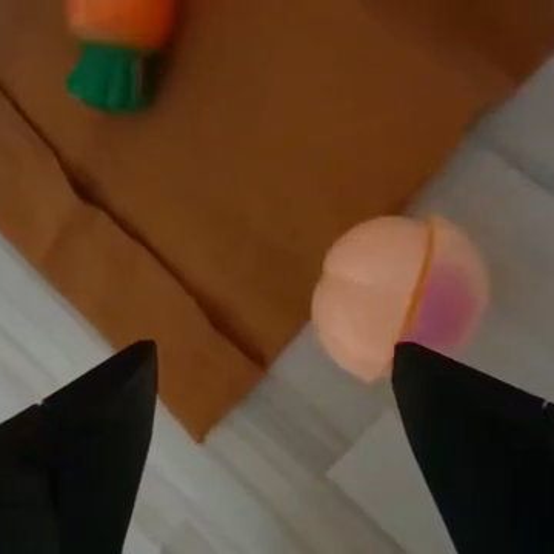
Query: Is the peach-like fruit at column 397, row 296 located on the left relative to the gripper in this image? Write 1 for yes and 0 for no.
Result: 0
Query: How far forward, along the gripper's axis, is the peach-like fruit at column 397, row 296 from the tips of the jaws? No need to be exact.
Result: 0.03 metres
